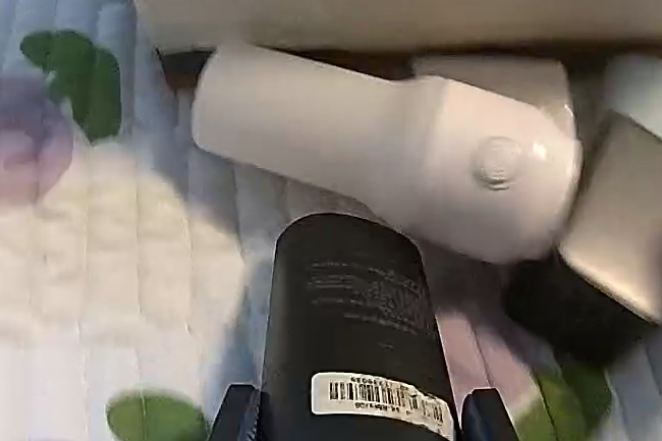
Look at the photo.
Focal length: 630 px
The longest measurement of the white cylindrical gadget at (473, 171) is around 4 in.
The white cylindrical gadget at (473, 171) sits 6 in from the camera.
